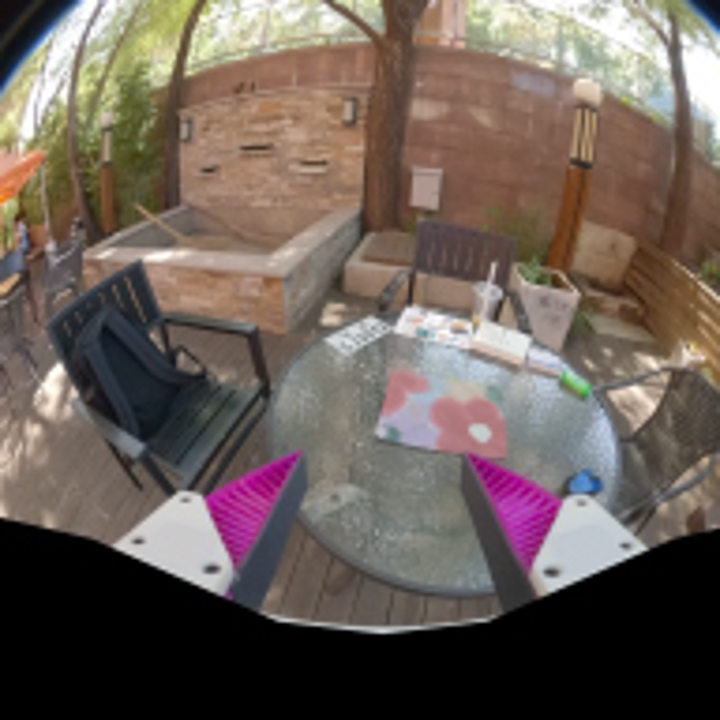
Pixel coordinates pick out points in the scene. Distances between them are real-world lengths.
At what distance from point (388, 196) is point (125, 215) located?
3381 mm

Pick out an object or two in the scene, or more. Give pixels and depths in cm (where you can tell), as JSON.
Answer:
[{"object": "black chair", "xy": [208, 425], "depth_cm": 97.5}, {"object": "tree trunk", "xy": [388, 106], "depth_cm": 244.2}, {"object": "stone planter", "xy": [245, 264], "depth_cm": 193.0}, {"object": "round glass table", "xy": [339, 444]}, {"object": "brick wall", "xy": [283, 125], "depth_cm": 278.4}]

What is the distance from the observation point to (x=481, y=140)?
2665 millimetres

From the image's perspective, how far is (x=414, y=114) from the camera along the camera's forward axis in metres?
2.658

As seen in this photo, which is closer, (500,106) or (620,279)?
(500,106)

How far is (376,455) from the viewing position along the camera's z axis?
56.5 centimetres

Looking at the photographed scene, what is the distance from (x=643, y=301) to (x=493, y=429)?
3491 millimetres

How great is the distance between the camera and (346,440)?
1.937 feet

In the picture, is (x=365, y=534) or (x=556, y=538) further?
(x=365, y=534)

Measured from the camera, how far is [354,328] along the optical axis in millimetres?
884

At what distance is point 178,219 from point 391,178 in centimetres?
268.2

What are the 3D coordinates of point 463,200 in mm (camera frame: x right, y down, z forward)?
(1097, -1711, 3117)

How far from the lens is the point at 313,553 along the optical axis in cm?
104.8

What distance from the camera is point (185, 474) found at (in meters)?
0.809

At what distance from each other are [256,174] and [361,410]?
11.697ft

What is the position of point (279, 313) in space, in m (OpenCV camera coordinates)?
(-0.514, -0.291, 2.027)

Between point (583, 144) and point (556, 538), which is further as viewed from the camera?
point (583, 144)

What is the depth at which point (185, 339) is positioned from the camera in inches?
79.93
